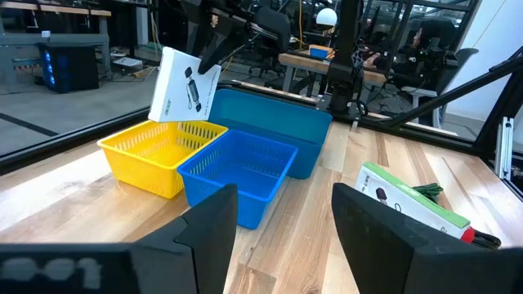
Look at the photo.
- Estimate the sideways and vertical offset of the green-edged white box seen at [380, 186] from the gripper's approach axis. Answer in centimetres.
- Shift 12.2 cm to the right and 8.6 cm down.
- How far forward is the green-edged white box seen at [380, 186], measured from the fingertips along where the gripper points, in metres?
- About 0.170 m along the axis.
